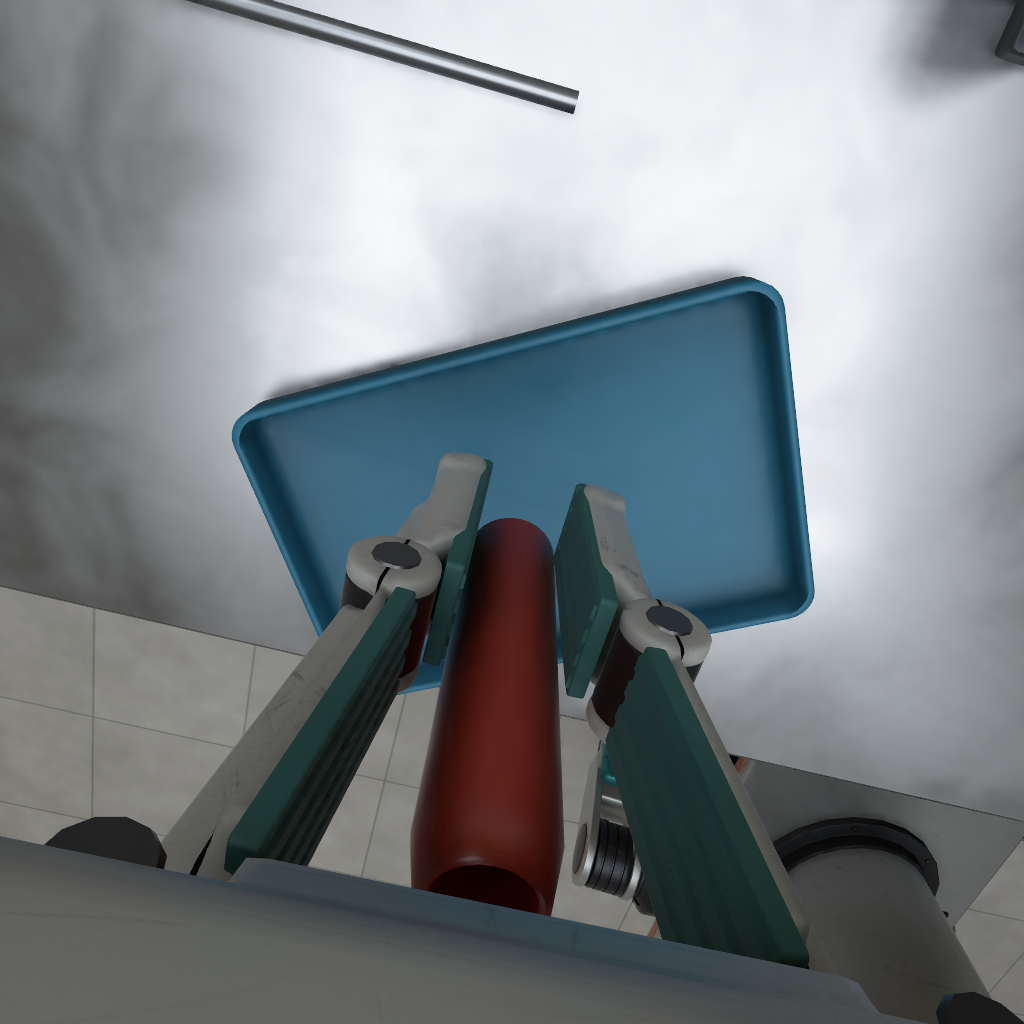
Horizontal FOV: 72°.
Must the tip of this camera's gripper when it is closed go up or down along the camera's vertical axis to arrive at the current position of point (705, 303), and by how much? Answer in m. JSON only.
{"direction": "up", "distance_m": 0.069}

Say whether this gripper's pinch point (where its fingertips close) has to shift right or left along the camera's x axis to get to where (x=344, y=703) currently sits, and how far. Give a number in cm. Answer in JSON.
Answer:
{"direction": "left", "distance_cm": 2.4}

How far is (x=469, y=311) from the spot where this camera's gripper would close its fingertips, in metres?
0.096

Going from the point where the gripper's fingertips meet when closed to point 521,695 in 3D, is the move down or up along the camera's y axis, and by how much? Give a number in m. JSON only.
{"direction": "down", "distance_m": 0.025}

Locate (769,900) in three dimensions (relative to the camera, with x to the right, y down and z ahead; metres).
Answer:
(0.029, 0.044, 0.080)

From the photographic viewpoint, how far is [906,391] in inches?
9.34

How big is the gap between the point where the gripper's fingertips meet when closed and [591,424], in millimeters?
84

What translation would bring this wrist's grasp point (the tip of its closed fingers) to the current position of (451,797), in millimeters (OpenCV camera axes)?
(-11, 35, -69)

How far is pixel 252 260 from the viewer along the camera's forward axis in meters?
0.228

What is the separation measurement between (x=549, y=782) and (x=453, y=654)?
1.48 inches

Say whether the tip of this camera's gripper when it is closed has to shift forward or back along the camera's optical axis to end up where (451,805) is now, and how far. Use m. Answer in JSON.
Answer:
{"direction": "back", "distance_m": 0.070}

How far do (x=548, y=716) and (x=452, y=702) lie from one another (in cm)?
1.7

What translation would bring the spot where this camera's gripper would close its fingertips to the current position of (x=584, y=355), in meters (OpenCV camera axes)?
(0.022, -0.059, 0.061)

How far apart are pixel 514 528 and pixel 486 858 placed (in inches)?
3.89

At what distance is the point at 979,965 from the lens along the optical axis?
1.622 m

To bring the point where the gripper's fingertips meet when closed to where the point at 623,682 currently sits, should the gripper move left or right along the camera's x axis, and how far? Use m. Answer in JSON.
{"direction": "right", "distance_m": 0.018}

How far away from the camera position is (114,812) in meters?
1.520

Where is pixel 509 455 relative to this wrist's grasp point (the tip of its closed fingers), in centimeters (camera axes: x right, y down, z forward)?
(-0.3, -2.7, 7.6)

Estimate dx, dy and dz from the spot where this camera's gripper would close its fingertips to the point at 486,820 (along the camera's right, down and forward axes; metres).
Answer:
(-0.006, 0.037, -0.073)

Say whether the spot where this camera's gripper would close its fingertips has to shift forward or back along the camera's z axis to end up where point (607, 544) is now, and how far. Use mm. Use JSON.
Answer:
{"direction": "back", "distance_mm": 20}
